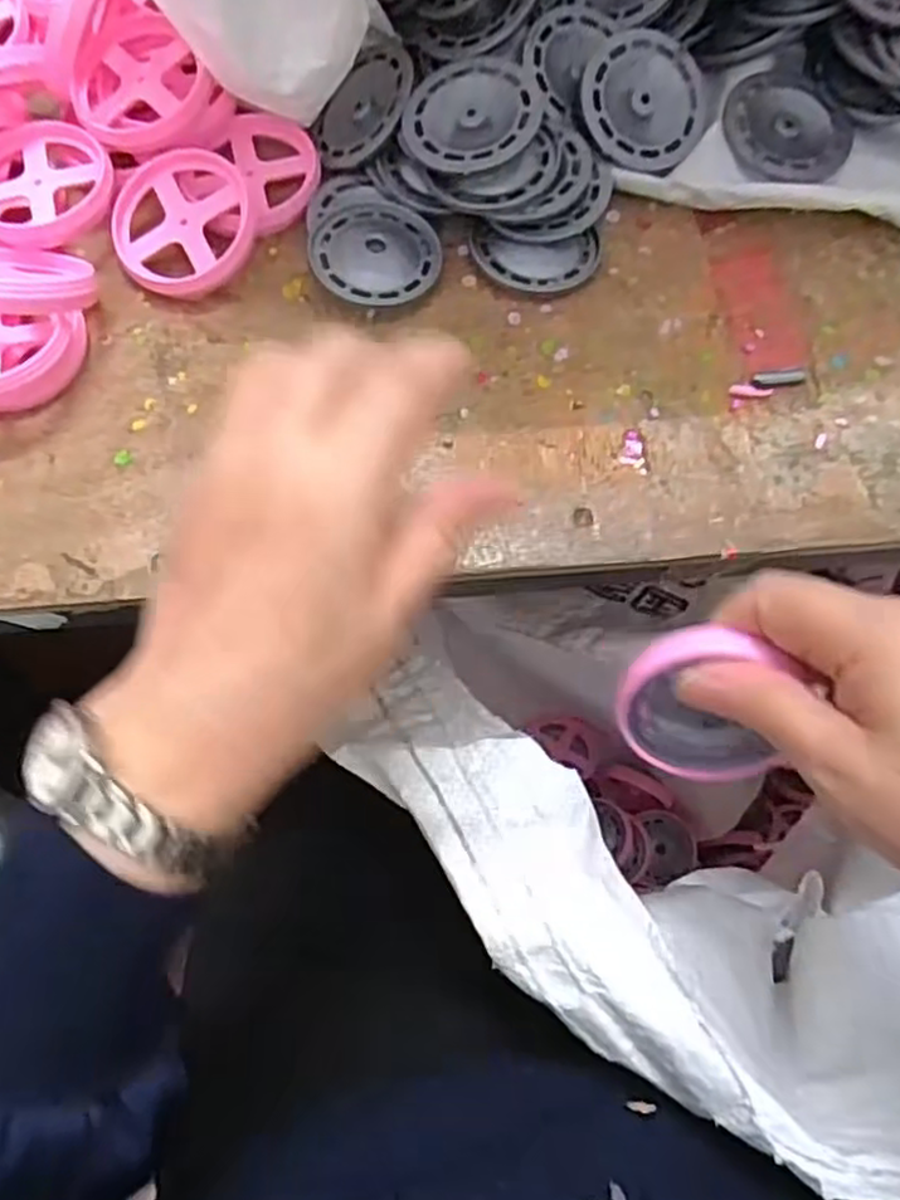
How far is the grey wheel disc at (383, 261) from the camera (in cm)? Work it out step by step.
Edges: (308, 254), (442, 254)
Real span ≈ 5.9 cm
Span in pixels = 442 - 308 = 134 px
Focal length ≈ 820 px
Distance from the camera = focal length * real span / span in pixels = 820 * 5.9 / 134 = 36.1 cm
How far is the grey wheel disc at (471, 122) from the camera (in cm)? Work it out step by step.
Edges: (403, 115), (543, 115)
Real span ≈ 6.0 cm
Span in pixels = 543 - 403 = 140 px
Distance from the camera = focal length * real span / span in pixels = 820 * 6.0 / 140 = 35.1 cm
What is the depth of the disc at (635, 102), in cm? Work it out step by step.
Edges: (644, 29), (645, 174)
Real span ≈ 6.4 cm
Span in pixels = sqrt((645 - 644)^2 + (174 - 29)^2) = 145 px
Distance from the camera = focal length * real span / span in pixels = 820 * 6.4 / 145 = 36.2 cm
